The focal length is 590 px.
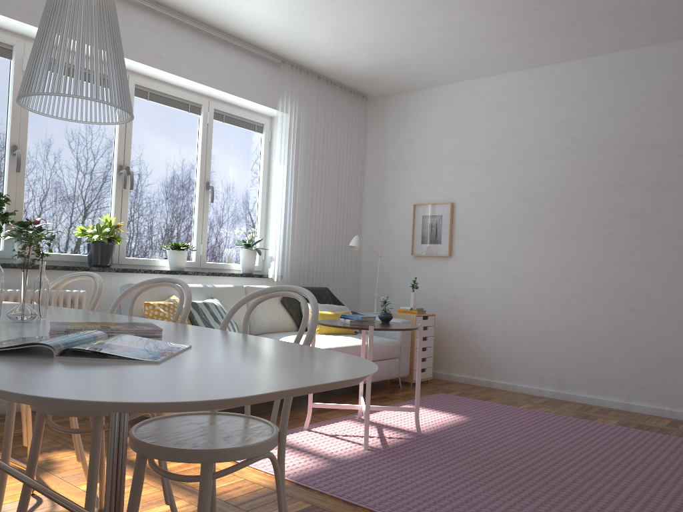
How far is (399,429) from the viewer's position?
3711mm

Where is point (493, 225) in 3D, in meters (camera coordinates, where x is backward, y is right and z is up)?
(-5.48, 1.41, 0.38)

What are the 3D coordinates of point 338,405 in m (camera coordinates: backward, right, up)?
(-3.60, -0.02, -0.84)

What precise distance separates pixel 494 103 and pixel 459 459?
358cm

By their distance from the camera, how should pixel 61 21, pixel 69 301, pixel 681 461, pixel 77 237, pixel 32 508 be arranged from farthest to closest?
pixel 77 237, pixel 69 301, pixel 681 461, pixel 32 508, pixel 61 21

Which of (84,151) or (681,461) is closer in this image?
(681,461)

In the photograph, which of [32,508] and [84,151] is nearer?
[32,508]

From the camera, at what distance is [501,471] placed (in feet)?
9.81

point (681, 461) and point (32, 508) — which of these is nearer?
point (32, 508)

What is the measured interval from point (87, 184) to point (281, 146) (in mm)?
1745

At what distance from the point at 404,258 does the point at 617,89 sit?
8.06ft

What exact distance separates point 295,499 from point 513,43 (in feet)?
12.9

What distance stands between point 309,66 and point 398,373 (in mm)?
2938

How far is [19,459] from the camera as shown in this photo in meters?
2.85

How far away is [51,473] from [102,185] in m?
2.37

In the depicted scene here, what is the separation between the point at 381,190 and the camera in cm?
631

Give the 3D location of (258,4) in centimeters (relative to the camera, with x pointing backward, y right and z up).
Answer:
(-431, -61, 191)

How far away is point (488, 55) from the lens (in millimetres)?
5061

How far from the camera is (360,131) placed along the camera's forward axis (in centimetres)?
624

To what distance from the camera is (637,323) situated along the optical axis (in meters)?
4.68

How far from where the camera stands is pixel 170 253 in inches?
185

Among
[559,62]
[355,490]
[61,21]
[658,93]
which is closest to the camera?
[61,21]

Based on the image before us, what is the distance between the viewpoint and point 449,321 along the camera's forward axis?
5.73 meters
